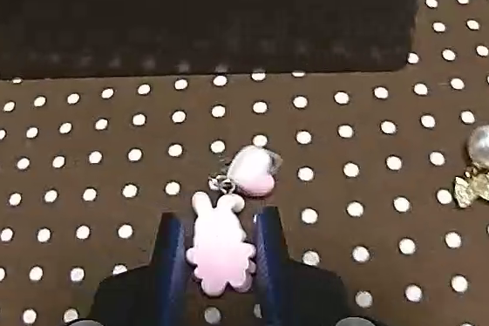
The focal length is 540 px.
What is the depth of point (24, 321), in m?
0.126
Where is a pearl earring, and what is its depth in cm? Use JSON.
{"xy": [488, 146], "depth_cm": 12.6}
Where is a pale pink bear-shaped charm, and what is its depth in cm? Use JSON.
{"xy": [222, 261], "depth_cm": 12.4}
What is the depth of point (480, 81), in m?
0.149
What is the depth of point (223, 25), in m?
0.150
